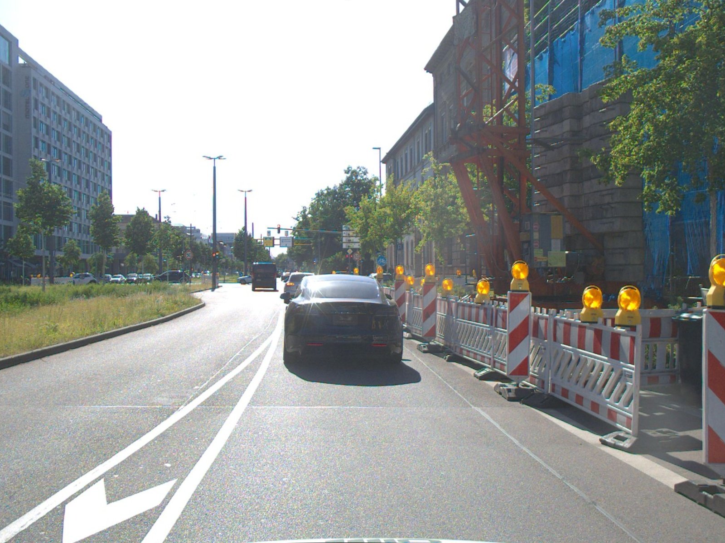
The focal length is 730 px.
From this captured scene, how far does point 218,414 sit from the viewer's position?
782 centimetres

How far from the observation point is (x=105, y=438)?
6.62 m

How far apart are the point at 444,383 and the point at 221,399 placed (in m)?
3.30

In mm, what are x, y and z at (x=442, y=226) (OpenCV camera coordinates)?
(3385, -1790, 30884)

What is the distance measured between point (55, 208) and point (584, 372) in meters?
26.3

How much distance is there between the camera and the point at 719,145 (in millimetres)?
10461

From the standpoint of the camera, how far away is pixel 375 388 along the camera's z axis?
9672 mm

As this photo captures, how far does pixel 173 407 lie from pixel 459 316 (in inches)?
243

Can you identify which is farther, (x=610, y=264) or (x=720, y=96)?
(x=610, y=264)

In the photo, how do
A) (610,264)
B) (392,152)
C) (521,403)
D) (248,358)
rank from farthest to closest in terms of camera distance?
1. (392,152)
2. (610,264)
3. (248,358)
4. (521,403)

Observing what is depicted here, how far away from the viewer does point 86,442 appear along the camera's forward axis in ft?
21.0

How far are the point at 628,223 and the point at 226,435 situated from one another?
1054cm

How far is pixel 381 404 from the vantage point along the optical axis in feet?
28.0

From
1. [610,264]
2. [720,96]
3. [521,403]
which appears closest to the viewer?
[521,403]

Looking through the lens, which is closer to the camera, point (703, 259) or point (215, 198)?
point (703, 259)

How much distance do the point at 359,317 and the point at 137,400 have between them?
12.6ft

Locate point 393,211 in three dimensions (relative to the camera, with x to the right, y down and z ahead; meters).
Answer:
(1.74, -3.25, 41.70)

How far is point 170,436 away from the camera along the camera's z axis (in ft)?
22.3

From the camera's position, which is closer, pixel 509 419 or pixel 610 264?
pixel 509 419

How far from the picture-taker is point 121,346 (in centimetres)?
1426

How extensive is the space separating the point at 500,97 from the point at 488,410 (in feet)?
29.2

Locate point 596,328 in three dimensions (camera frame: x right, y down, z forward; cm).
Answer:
(245, 57, 772)

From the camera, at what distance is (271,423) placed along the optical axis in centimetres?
733
